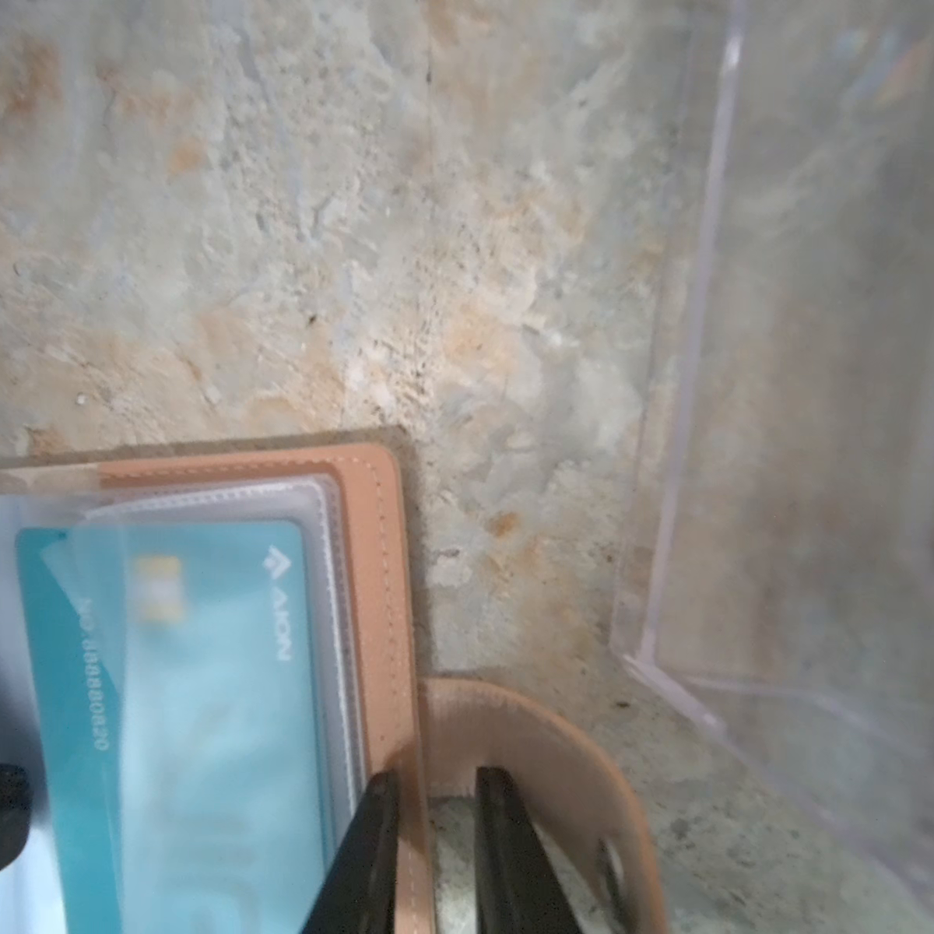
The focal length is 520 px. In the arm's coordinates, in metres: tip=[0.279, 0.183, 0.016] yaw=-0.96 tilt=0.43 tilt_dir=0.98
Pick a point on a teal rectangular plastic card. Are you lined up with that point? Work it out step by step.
Teal rectangular plastic card: at (217, 646)
Spot straight below the gripper: (447, 780)
Error right in the image: about -0.043 m
Error up in the image: about 0.024 m
Image right, in the arm's axes = (cos(yaw), sin(yaw)) = (cos(-0.96), sin(-0.96)) = (0.574, -0.819)
Image up, in the arm's axes = (-sin(yaw), cos(yaw)) = (0.819, 0.574)
Move = error right * image right + error up * image up = -0.043 * (0.574, -0.819) + 0.024 * (0.819, 0.574) = (-0.005, 0.049) m
New position = tip + move = (0.279, 0.183) + (-0.005, 0.049) = (0.274, 0.232) m
Distance to move = sqrt((-0.005)^2 + 0.049^2) = 0.049 m
Lined up (within 0.02 m)? 0.049 >= 0.02, so no
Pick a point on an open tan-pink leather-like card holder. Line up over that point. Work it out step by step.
Open tan-pink leather-like card holder: at (382, 525)
Spot straight below the gripper: (447, 780)
Error right in the image: about -0.011 m
Error up in the image: about 0.045 m
Image right, in the arm's axes = (cos(yaw), sin(yaw)) = (cos(-0.96), sin(-0.96)) = (0.574, -0.819)
Image up, in the arm's axes = (-sin(yaw), cos(yaw)) = (0.819, 0.574)
Move = error right * image right + error up * image up = -0.011 * (0.574, -0.819) + 0.045 * (0.819, 0.574) = (0.031, 0.035) m
New position = tip + move = (0.279, 0.183) + (0.031, 0.035) = (0.310, 0.218) m
Distance to move = sqrt(0.031^2 + 0.035^2) = 0.047 m
Lined up before the move (within 0.02 m)? 0.047 >= 0.02, so no
